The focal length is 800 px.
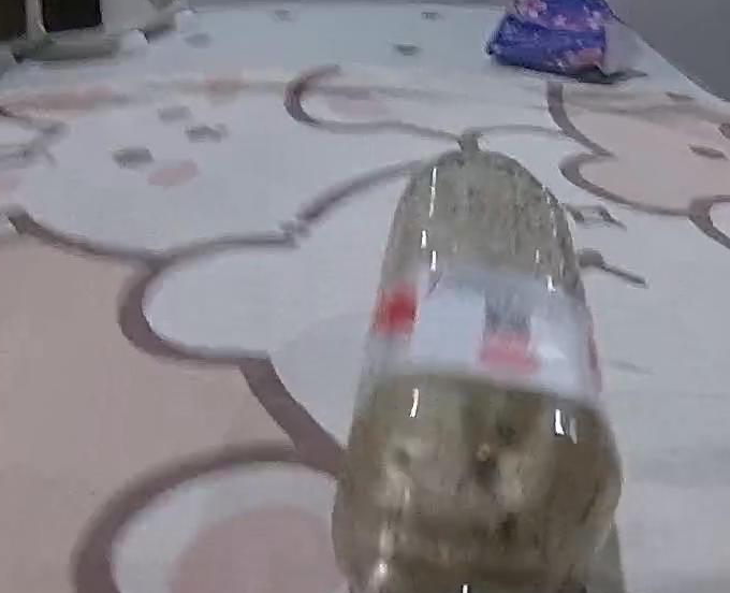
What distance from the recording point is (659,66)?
2.479 feet

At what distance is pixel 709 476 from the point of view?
22.4 centimetres

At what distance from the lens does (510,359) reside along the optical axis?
143 millimetres

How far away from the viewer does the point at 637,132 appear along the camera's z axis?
0.53 meters

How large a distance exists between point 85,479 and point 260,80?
42.3cm

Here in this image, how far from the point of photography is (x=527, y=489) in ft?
0.39

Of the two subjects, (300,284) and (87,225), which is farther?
(87,225)

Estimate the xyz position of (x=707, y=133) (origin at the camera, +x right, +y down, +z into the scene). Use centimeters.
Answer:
(23.9, -12.4, 53.0)

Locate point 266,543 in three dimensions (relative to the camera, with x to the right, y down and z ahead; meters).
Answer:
(-0.027, 0.064, 0.205)

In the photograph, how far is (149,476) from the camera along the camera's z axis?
228 mm

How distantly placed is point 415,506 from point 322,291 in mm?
206

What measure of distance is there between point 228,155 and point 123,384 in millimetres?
235

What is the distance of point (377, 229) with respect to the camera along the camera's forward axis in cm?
37.8

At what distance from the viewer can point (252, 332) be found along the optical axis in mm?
299

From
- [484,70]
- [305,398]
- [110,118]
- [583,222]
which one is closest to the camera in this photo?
[305,398]

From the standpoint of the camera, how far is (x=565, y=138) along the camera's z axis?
0.51 m

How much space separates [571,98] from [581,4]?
0.570 ft

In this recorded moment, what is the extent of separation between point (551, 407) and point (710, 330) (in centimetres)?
19.4

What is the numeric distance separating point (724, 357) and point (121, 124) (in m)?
0.43

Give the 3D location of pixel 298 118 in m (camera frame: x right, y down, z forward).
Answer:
(-0.046, -0.120, 0.533)

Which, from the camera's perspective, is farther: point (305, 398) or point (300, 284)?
point (300, 284)

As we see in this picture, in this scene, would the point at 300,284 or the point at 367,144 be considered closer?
the point at 300,284

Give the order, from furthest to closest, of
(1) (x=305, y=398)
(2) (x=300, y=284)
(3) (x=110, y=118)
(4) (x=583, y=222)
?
(3) (x=110, y=118)
(4) (x=583, y=222)
(2) (x=300, y=284)
(1) (x=305, y=398)
